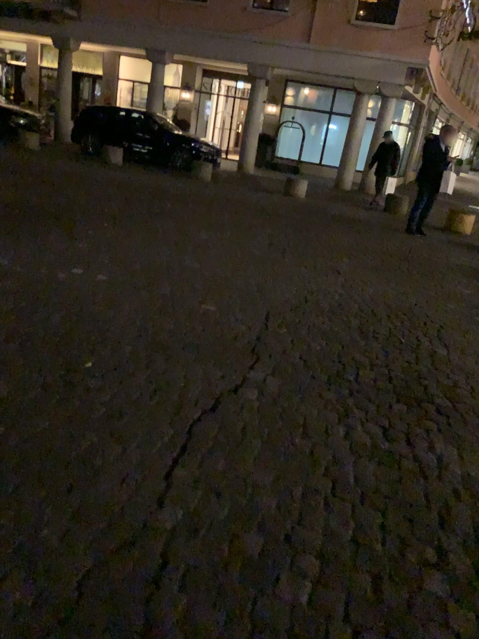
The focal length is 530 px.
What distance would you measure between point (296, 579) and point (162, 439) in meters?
0.77

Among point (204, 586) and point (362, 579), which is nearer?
point (204, 586)

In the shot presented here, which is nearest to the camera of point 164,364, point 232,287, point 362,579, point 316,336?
point 362,579

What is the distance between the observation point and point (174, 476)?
1879 mm

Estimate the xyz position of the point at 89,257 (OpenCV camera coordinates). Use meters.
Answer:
(-1.20, -0.44, 4.27)

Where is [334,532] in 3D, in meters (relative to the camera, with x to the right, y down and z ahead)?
(0.32, 0.72, 1.75)

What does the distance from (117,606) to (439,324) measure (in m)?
3.44

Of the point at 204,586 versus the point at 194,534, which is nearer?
the point at 204,586

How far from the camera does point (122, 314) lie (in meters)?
3.22

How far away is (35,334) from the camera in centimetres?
275

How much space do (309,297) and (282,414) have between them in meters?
1.96

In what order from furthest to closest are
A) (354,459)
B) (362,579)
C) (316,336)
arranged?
(316,336) → (354,459) → (362,579)

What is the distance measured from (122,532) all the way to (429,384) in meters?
2.08

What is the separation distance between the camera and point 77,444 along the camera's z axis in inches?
76.9

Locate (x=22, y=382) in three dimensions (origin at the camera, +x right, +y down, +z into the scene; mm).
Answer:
(-934, 300, 2295)

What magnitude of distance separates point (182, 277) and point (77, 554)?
2.88 m

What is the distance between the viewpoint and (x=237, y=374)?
2738 mm

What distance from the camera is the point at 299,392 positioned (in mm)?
2672

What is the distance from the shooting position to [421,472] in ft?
7.15

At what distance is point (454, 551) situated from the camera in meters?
1.75

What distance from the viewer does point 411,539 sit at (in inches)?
70.1

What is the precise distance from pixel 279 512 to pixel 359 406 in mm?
978

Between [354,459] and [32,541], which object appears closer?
[32,541]
